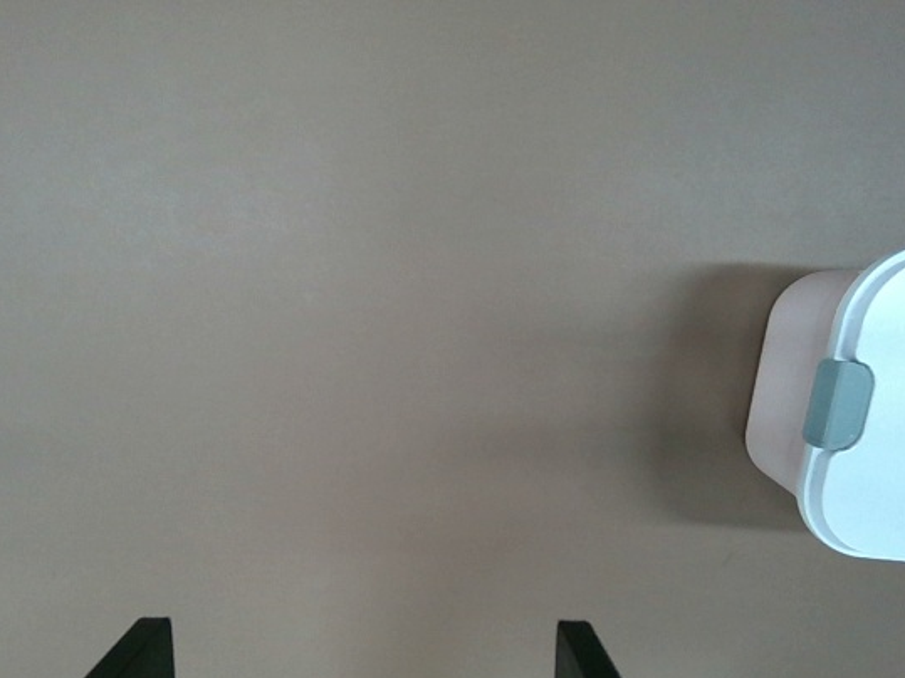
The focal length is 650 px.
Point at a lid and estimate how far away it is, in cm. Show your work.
Location: (867, 482)
Edge pixels: (867, 271), (867, 556)
Apparent size = 556 − 271 = 285 px
Real size ≈ 21.7 cm
Depth = focal length × real size / apparent size = 650 × 21.7 / 285 = 49.5 cm
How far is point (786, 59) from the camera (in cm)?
55.8
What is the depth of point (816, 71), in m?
0.561
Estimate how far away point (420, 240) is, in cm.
58.8
